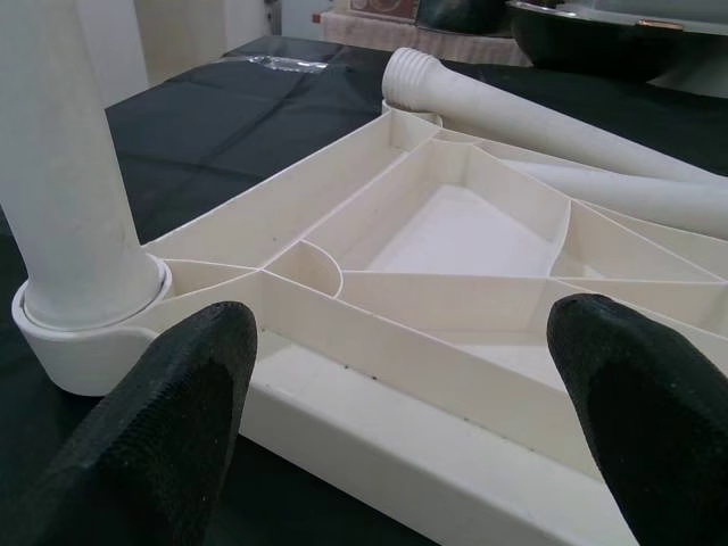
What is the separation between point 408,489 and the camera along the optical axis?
0.466 ft

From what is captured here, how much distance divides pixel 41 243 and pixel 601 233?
10.72 inches

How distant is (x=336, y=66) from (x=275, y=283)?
0.56 meters

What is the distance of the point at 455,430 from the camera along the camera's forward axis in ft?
0.52

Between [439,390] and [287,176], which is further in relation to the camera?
[287,176]

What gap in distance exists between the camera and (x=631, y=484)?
0.07m

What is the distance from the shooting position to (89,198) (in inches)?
5.83

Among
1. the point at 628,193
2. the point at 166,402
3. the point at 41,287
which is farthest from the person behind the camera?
the point at 628,193

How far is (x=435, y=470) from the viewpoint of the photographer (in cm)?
13.7

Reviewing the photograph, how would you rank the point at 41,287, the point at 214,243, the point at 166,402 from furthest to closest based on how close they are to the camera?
the point at 214,243 → the point at 41,287 → the point at 166,402

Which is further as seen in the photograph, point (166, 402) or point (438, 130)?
point (438, 130)

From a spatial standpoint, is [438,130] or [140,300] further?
[438,130]

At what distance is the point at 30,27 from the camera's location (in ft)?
0.41

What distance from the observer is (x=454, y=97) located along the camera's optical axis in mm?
377

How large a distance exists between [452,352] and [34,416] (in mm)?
148

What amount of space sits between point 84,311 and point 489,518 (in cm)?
14.7

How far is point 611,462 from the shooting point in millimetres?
78

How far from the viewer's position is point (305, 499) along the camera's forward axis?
0.489 feet

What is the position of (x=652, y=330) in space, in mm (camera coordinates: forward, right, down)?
(76, 47, 10)

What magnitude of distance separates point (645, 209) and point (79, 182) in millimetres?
322

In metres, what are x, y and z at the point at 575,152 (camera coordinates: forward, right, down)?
(0.354, 0.161, -0.090)

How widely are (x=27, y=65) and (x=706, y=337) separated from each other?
262 mm

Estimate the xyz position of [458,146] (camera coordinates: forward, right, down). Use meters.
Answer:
(0.339, 0.069, -0.091)
